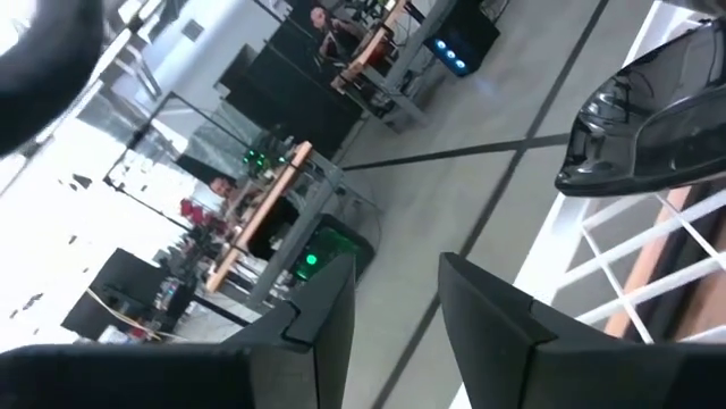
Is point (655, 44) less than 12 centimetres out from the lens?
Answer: No
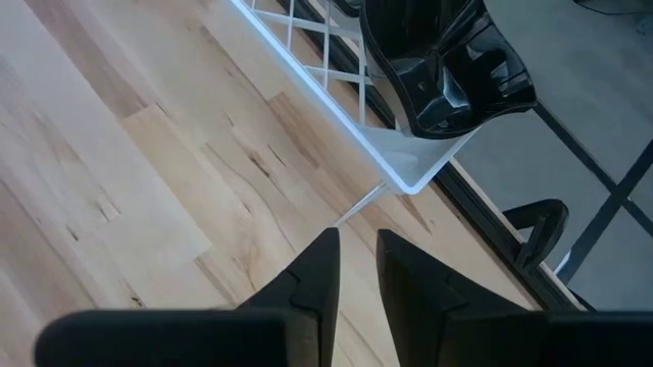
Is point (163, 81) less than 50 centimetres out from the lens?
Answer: Yes
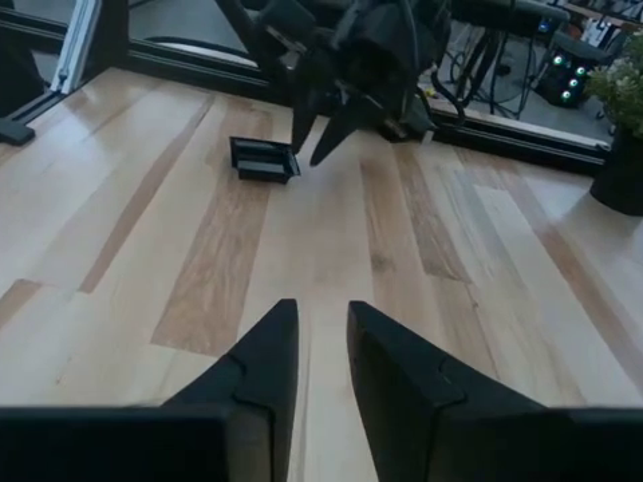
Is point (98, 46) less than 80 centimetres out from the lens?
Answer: Yes
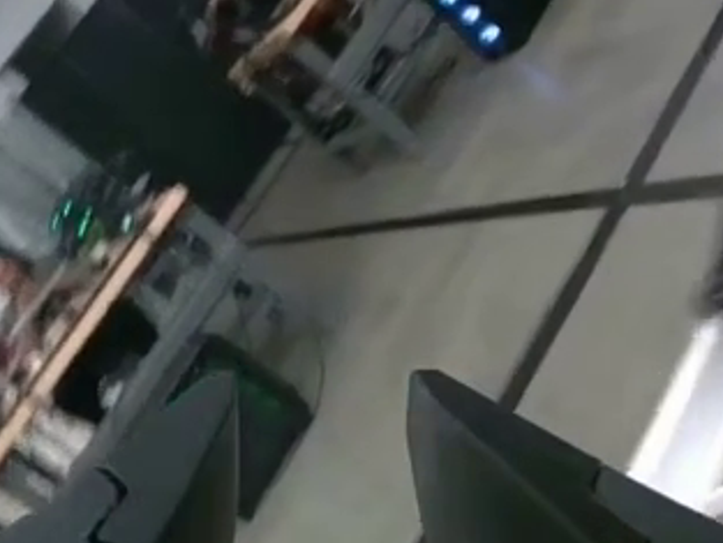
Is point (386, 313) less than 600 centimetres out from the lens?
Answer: Yes
